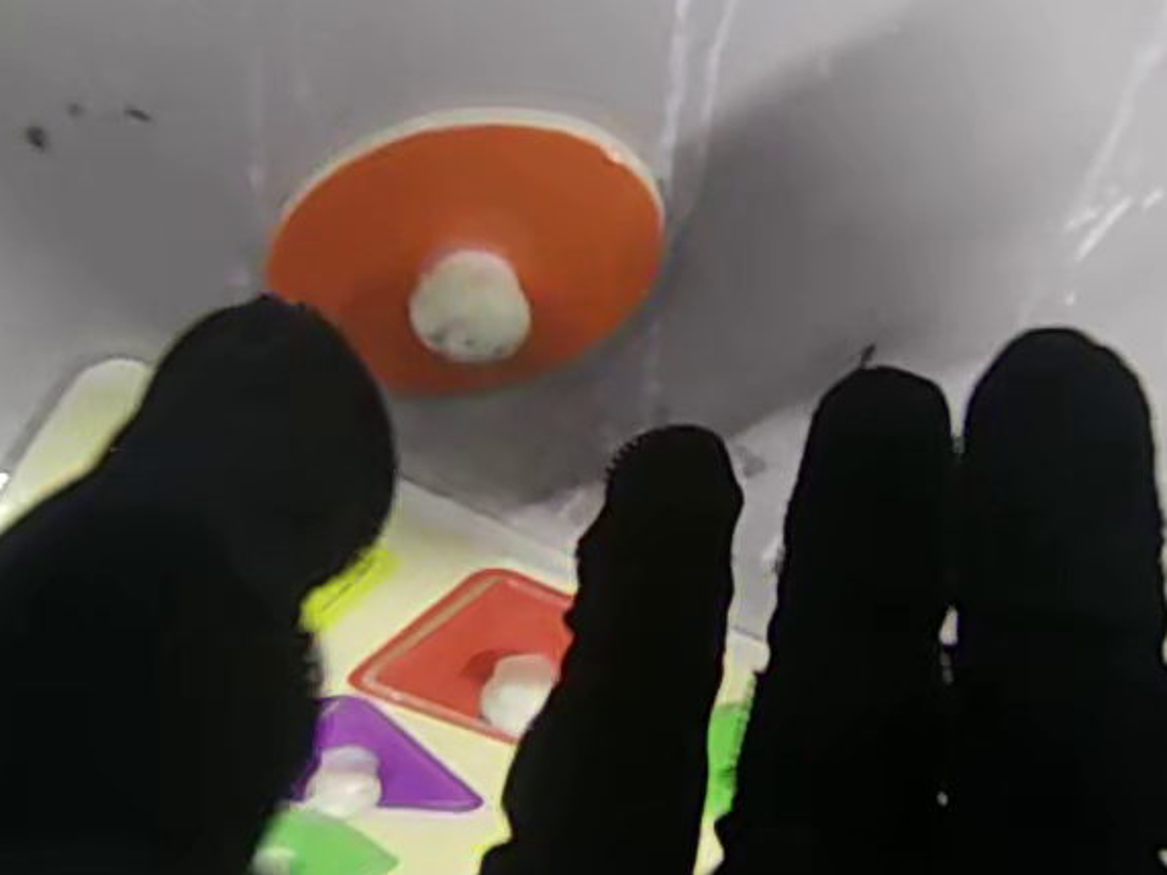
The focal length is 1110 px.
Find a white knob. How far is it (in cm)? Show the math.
Location: (468, 302)
Opposite edges: (411, 306), (529, 306)
Size in the image = 529 - 411 = 118 px
Real size ≈ 1.4 cm
Distance from the camera = focal length × real size / size in the image = 1110 × 1.4 / 118 = 13.2 cm
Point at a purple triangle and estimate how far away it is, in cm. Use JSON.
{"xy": [423, 786], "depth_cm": 23.4}
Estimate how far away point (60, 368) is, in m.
0.151
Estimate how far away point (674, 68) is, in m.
0.124
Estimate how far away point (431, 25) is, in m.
0.119
